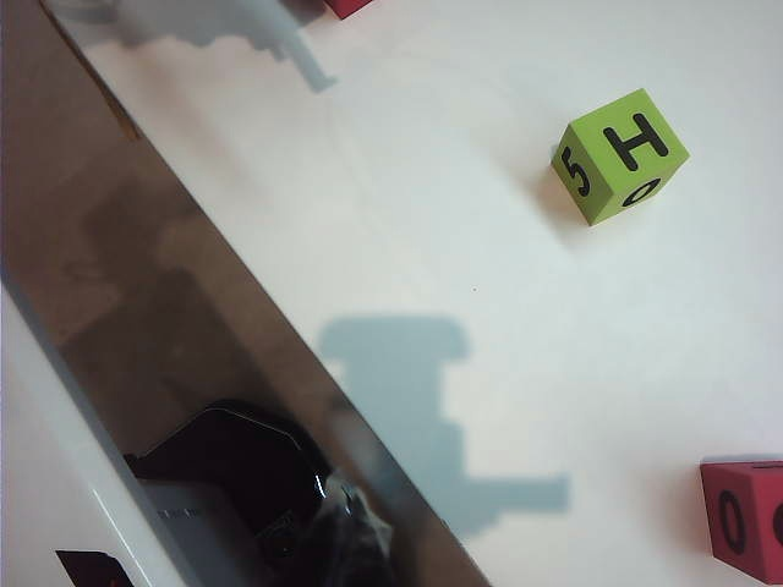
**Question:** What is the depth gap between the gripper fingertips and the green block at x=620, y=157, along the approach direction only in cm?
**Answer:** 25cm

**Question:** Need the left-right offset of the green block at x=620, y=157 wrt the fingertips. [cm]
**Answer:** right 13cm

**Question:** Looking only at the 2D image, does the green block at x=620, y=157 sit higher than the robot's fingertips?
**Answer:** yes

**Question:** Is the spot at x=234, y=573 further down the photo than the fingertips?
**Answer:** yes

